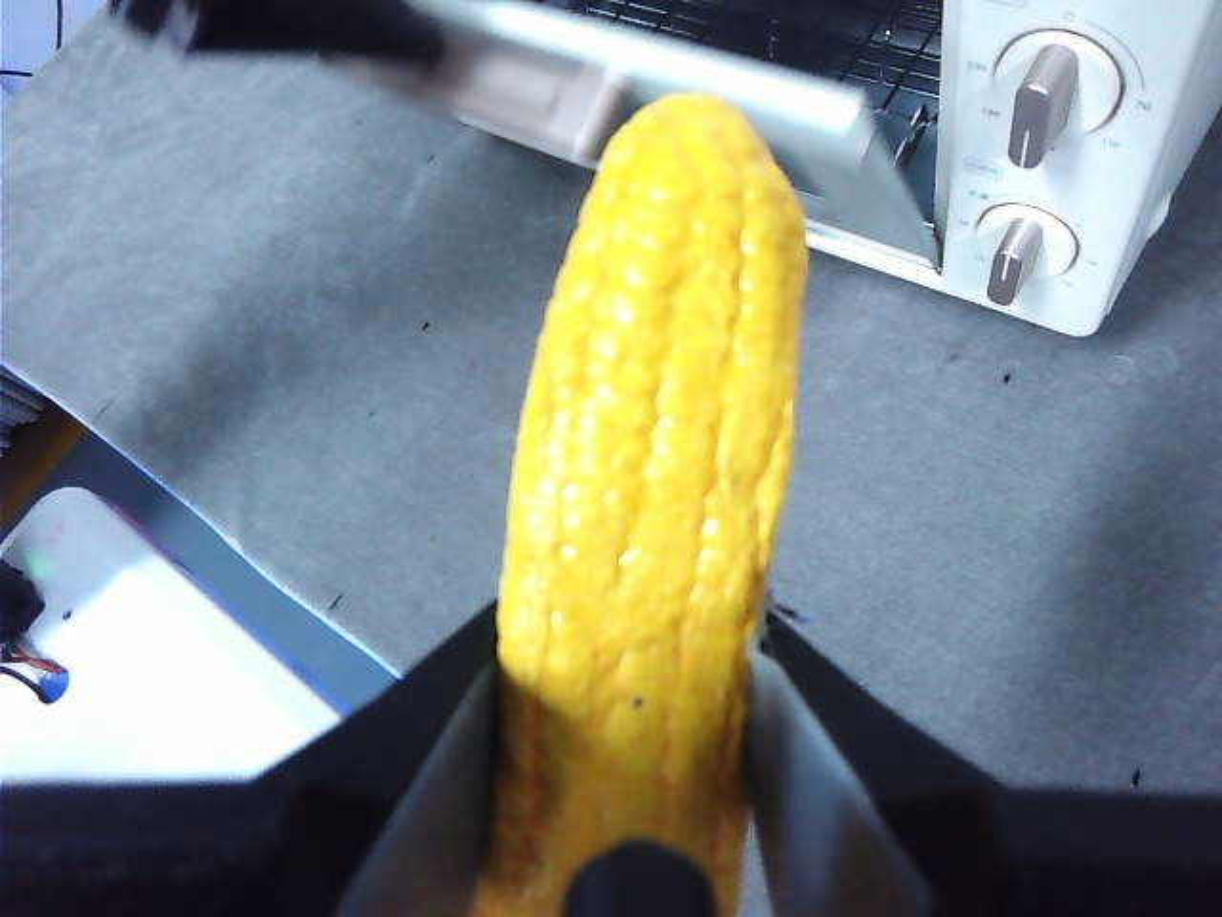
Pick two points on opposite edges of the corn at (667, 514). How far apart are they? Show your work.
Real span ≈ 3.3 cm
Edge pixels: (508, 495), (775, 528)
Span in the image = sqrt((775 - 508)^2 + (528 - 495)^2) = 269 px
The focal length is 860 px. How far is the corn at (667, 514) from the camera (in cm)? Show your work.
Depth = focal length * real span / span in the image = 860 * 3.3 / 269 = 10.6 cm
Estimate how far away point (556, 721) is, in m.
0.104
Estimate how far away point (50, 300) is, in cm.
58.2
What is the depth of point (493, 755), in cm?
11.2
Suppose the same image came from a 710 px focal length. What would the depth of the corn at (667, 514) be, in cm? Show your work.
Depth = focal length * real span / span in the image = 710 * 3.3 / 269 = 8.7 cm
